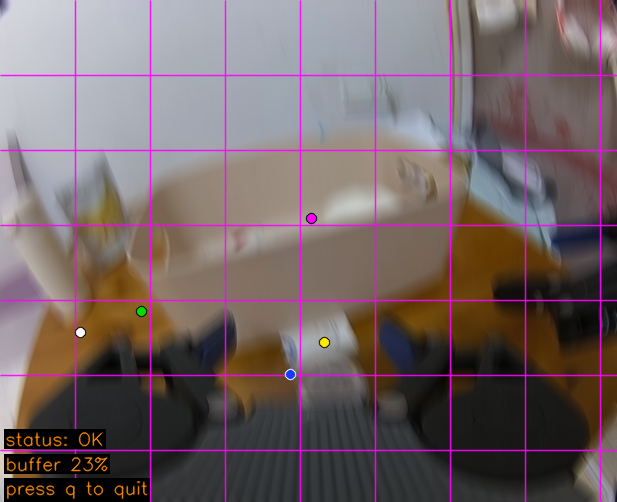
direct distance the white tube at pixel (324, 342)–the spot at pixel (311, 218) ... 20.6 cm
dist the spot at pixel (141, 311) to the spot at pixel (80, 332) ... 10.3 cm
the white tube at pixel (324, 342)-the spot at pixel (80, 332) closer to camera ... The white tube at pixel (324, 342)
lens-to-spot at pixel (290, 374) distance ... 22.5 cm
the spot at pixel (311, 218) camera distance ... 39.6 cm
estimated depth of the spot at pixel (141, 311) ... 30.0 cm
